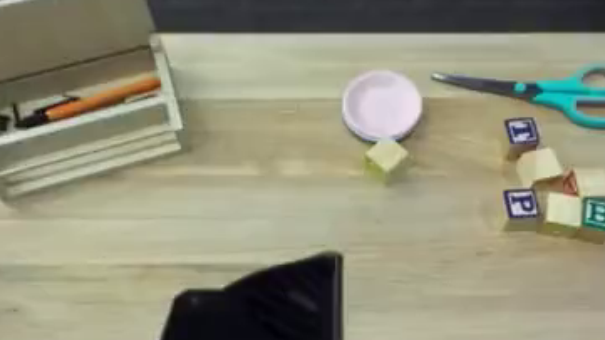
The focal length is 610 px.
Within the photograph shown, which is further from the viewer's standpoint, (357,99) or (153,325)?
(357,99)

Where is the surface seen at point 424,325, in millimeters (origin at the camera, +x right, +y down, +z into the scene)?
(107, 136, 520)

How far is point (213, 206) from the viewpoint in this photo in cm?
59.3

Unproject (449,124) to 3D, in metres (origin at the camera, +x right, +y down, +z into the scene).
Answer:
(0.152, -0.046, 0.624)

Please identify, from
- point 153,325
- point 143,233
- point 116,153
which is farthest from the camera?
point 116,153

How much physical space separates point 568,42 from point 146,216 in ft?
1.596

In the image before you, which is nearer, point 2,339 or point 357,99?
point 2,339

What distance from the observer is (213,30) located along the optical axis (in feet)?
6.298

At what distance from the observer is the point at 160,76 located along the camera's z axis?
0.616 meters

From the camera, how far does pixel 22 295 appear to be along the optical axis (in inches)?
22.02

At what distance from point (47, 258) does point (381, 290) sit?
308 millimetres

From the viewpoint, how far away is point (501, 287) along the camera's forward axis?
533 millimetres

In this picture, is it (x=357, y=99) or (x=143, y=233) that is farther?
(x=357, y=99)

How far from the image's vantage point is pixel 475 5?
1915mm

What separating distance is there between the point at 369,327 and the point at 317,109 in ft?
0.777

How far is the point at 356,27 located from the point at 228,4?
409 millimetres

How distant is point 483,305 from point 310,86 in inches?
11.44

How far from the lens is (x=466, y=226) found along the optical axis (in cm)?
56.5

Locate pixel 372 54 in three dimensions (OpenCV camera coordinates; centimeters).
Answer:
(7.8, -12.6, 67.6)

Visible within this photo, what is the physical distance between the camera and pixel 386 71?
2.098 ft

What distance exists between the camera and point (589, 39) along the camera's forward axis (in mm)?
670

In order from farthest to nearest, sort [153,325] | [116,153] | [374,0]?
1. [374,0]
2. [116,153]
3. [153,325]

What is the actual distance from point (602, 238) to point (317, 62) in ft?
1.119
